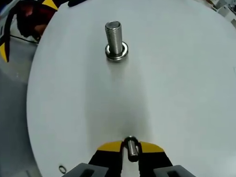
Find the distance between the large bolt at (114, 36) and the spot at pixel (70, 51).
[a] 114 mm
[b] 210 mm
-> a
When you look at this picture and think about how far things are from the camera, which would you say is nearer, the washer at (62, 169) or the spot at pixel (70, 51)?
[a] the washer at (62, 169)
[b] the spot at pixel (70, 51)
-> a
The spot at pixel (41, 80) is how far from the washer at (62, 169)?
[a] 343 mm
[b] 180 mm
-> b
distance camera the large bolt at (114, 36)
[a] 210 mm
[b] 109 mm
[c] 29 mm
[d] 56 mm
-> b
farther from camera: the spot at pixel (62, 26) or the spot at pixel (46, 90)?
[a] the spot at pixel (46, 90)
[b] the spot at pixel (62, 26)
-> b
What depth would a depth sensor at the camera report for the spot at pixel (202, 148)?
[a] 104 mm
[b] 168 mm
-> a
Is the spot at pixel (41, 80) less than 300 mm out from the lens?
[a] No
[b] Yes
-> b
